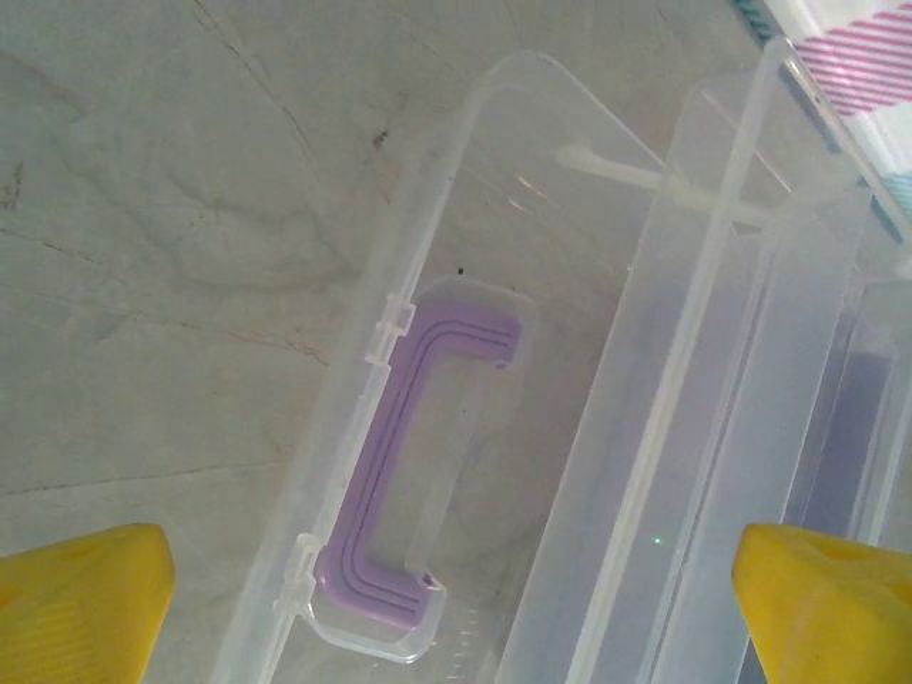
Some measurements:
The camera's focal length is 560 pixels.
**To help someone find the purple handle at column 381, row 453, should I tell them to look right of the lid at column 570, row 285 in the image?**
no

**Reading the photo as a north-up map, which of the lid at column 570, row 285 or the purple handle at column 381, row 453 would you reach first when walking in from its southern edge?**
the purple handle

**Nudge the lid at column 570, row 285 a little leftward in the picture: are the purple handle at column 381, row 453 and the lid at column 570, row 285 then closer together or further apart?**
closer together

